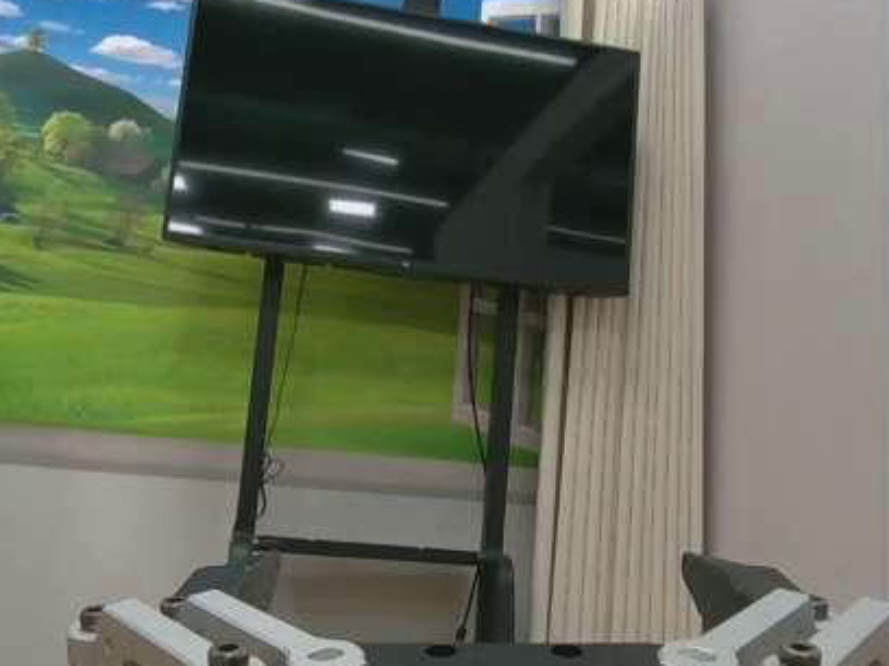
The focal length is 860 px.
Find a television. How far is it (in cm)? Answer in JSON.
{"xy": [395, 133], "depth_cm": 178.1}
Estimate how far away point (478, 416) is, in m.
1.987
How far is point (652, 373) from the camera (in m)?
1.917
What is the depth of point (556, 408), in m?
1.899
